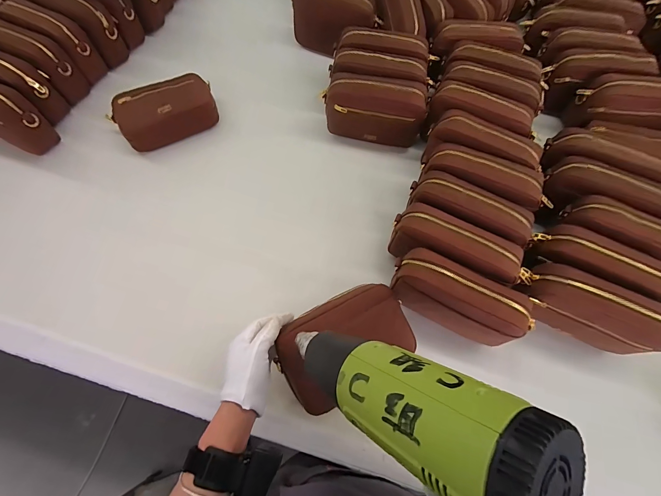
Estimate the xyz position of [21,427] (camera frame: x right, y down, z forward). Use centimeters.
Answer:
(-120.3, 69.8, 122.7)

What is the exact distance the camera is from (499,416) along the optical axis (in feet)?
0.562

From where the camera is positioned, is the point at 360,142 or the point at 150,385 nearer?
the point at 150,385

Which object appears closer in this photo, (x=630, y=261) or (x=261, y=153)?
(x=630, y=261)

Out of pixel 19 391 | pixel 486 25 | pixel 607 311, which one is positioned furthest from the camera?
pixel 19 391

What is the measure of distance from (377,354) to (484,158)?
41.6 centimetres

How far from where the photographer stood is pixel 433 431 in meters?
0.186

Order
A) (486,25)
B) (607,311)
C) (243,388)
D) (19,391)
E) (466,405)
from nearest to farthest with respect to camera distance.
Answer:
(466,405) → (243,388) → (607,311) → (486,25) → (19,391)

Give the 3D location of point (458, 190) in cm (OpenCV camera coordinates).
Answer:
(21.4, -9.6, 52.7)

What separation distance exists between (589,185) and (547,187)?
0.193ft

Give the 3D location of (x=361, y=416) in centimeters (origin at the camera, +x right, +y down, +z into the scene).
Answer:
(2.3, 12.4, 23.3)

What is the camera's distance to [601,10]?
0.678 metres

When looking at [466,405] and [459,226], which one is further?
[459,226]

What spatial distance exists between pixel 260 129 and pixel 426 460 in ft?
2.275

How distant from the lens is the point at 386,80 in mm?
580

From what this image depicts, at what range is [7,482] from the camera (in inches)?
46.32

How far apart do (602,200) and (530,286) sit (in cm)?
17.7

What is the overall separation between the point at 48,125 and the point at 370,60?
2.123 ft

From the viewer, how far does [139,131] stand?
2.074ft

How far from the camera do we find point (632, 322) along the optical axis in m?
0.426

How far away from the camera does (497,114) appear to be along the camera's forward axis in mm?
570

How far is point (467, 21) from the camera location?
66.6cm

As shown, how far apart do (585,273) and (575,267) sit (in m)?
0.015
